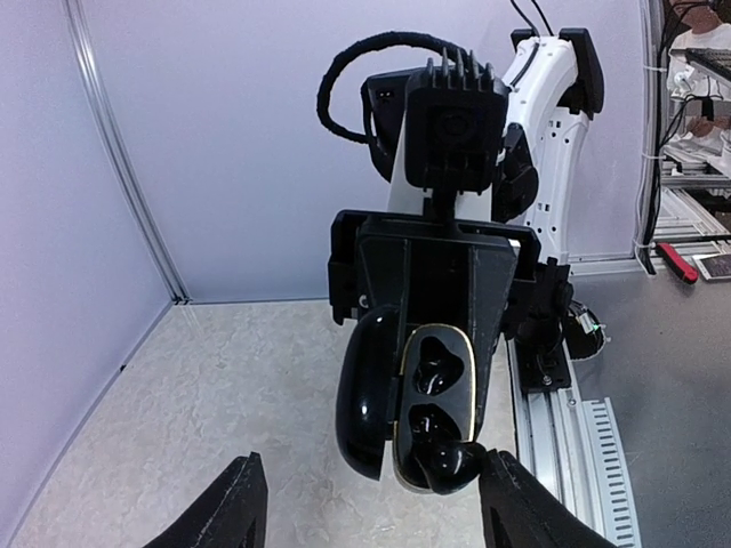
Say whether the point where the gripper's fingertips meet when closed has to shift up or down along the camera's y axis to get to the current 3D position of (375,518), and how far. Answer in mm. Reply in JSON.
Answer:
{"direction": "down", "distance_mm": 217}

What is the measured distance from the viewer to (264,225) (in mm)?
786

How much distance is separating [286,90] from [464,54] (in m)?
0.57

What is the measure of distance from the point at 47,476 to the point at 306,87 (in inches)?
31.73

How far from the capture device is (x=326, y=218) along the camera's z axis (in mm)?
751

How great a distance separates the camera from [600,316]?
0.56m

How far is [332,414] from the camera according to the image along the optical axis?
525 millimetres

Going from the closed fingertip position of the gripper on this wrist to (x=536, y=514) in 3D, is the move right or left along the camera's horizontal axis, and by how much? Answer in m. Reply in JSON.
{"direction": "right", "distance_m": 0.032}

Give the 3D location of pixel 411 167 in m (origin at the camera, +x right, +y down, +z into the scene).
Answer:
(0.017, -0.041, 0.150)

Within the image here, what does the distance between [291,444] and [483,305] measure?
431 millimetres

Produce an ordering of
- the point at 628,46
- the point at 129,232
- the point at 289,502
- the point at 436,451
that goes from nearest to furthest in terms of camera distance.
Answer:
the point at 436,451 < the point at 289,502 < the point at 628,46 < the point at 129,232

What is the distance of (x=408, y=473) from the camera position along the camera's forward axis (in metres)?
0.10

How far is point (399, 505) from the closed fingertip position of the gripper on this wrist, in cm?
36.8

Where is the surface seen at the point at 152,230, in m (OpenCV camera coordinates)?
(-0.487, -0.102, 0.828)

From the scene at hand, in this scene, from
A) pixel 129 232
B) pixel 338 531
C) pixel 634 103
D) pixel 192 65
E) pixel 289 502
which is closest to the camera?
pixel 338 531

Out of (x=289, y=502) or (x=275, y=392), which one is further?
(x=275, y=392)

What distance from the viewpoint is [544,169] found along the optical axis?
43.3cm

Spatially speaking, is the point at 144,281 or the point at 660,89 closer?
the point at 660,89

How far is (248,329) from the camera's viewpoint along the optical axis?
729 mm

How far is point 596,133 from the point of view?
1.859 ft

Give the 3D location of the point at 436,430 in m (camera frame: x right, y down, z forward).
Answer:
(0.020, 0.045, 0.110)

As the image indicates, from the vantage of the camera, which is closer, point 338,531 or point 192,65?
point 338,531

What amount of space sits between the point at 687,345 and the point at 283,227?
0.74 meters

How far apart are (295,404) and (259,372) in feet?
0.33

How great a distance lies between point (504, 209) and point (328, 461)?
363 mm

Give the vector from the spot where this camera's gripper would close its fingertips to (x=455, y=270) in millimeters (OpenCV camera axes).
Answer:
(37, -53, 78)

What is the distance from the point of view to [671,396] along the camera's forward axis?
407mm
